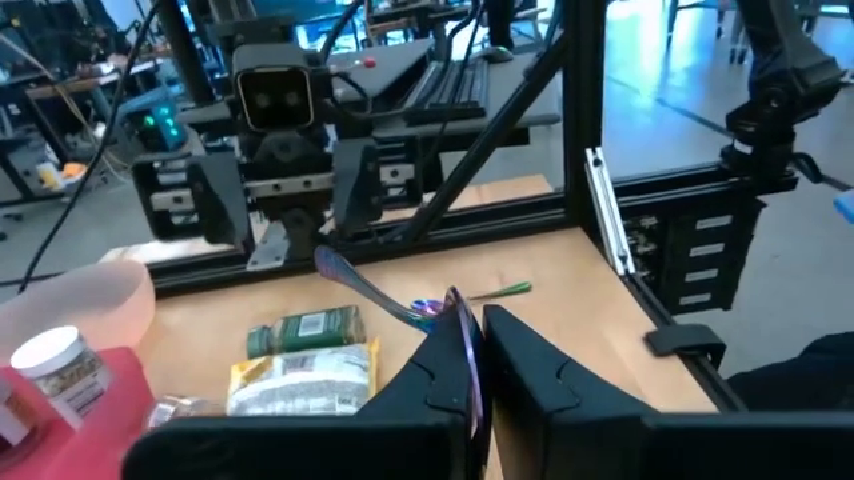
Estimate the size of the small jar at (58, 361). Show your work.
Real span: about 7.0 cm
Edges: (35, 337), (96, 400)
Span in the image = sqrt((96 - 35)^2 + (400 - 337)^2) = 88 px
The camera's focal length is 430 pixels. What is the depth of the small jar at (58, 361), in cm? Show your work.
Depth = focal length * real span / span in the image = 430 * 7.0 / 88 = 34.2 cm
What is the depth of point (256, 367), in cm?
38.7
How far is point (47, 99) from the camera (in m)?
3.440
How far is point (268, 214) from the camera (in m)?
0.300
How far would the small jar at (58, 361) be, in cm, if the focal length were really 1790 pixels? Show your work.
Depth = focal length * real span / span in the image = 1790 * 7.0 / 88 = 142.4 cm
